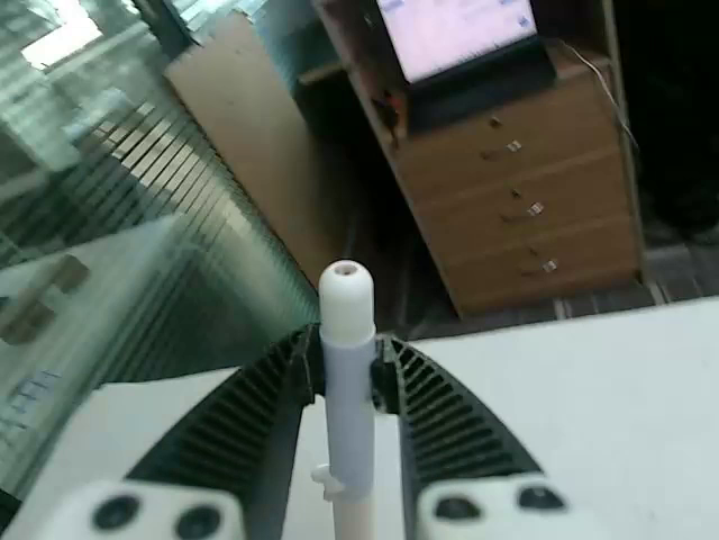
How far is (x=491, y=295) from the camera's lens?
163.5 centimetres

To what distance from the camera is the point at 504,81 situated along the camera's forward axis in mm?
1322

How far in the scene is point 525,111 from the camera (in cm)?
124.4

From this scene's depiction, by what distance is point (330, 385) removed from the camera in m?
0.138

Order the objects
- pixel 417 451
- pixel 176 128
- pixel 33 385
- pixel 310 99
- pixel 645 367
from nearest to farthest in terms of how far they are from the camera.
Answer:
pixel 417 451 → pixel 645 367 → pixel 33 385 → pixel 176 128 → pixel 310 99

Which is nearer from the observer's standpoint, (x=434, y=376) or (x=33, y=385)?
(x=434, y=376)

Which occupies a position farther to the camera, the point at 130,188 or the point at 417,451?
the point at 130,188

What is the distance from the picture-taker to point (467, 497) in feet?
0.243

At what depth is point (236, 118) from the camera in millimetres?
1329

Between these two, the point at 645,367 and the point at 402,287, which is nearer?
the point at 645,367

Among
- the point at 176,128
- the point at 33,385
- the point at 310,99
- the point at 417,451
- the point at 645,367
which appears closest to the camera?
the point at 417,451

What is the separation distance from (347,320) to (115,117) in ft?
3.548

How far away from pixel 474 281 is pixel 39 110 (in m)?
1.201

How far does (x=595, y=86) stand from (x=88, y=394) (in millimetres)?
1220

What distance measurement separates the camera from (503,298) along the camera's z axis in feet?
5.381

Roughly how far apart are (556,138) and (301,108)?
32.01 inches

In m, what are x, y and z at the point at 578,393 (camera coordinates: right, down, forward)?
(0.184, 0.110, 0.455)

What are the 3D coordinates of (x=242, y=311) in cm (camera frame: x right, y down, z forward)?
(-32.3, 10.1, 125.8)

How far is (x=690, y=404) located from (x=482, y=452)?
1.335 ft

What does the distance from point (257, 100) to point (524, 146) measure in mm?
738

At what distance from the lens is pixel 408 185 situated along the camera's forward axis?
141.0cm

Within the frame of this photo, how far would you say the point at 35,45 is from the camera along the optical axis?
0.883 meters

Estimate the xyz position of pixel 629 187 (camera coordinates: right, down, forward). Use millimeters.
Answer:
(673, -217, 1328)
